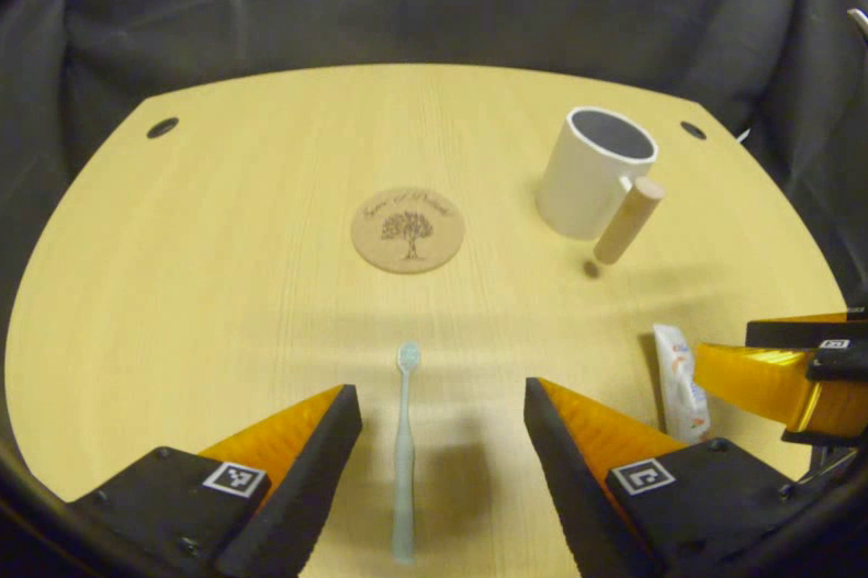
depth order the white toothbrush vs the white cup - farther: The white cup.
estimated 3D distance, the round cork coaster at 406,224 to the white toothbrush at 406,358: 12.2 cm.
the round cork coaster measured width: 9.0 cm.
